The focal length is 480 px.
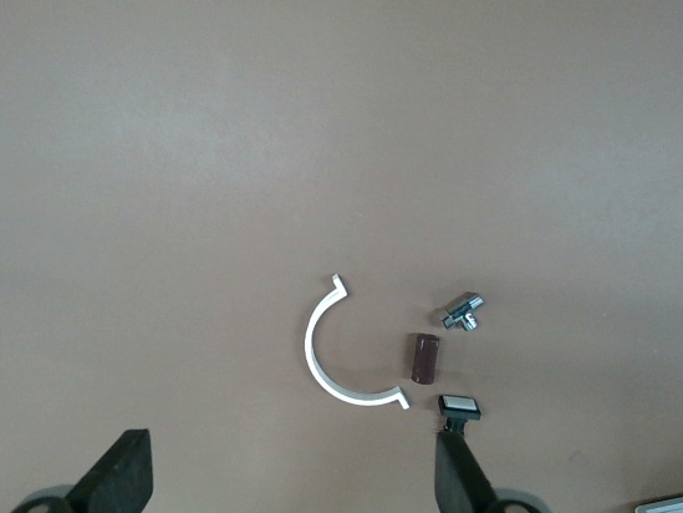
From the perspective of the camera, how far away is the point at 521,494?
66.9 centimetres

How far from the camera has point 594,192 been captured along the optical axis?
61.9 centimetres

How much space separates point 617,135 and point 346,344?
0.430 m

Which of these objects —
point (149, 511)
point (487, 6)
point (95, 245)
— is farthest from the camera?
point (149, 511)

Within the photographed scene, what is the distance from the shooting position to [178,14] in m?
0.600

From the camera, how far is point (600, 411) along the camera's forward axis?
0.653 m

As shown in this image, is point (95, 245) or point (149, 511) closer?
point (95, 245)

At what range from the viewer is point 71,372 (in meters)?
0.658

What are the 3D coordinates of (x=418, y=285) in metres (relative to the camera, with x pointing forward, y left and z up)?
(0.636, -0.101, -0.039)

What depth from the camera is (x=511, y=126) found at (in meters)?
0.611

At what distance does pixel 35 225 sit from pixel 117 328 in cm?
17.5

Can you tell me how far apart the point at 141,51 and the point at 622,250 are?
0.662 metres

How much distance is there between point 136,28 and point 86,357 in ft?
1.453

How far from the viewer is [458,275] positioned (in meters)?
0.634

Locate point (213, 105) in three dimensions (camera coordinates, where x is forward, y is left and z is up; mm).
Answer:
(612, 163, 191)

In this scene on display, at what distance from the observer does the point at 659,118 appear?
60.8cm

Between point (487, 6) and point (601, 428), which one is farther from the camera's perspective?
point (601, 428)

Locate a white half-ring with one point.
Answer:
[310, 344]
